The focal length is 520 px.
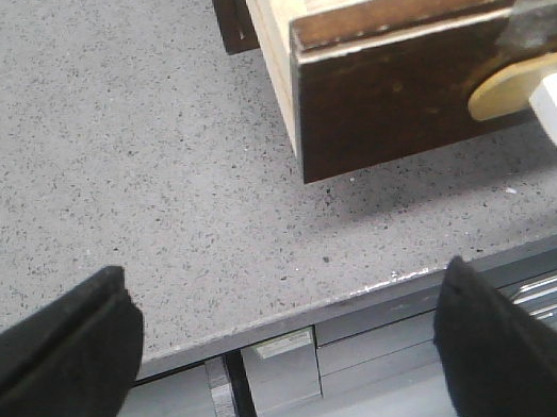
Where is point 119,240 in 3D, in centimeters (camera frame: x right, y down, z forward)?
(-9.1, 1.9, 30.5)

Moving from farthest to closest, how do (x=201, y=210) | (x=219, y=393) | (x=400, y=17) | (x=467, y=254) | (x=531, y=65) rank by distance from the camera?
(x=219, y=393) > (x=201, y=210) > (x=467, y=254) > (x=531, y=65) > (x=400, y=17)

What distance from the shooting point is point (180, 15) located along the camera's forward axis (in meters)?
0.373

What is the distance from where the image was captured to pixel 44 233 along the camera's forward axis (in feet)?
1.021

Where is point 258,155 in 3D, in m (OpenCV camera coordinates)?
(-0.012, -0.032, 0.320)

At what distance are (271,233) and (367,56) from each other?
181mm

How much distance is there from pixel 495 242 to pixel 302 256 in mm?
106

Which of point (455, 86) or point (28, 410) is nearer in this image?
point (28, 410)

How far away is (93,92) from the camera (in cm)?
35.2

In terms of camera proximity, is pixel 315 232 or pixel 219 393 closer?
pixel 315 232

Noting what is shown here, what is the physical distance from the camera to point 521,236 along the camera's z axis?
0.286 metres

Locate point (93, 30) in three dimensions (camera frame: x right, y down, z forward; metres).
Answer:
(-0.132, -0.128, 0.374)

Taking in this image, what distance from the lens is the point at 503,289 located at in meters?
0.487

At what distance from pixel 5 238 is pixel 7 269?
0.020 meters

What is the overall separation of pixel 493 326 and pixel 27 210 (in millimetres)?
296

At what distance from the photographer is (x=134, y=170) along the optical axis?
0.324 meters

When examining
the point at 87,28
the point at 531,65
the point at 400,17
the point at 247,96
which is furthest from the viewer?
the point at 87,28

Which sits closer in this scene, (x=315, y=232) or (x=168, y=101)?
(x=315, y=232)

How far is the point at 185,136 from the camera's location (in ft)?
1.085

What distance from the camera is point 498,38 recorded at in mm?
135

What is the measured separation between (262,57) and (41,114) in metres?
0.151

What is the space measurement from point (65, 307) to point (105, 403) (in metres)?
0.023

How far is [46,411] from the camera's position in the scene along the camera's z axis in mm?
79
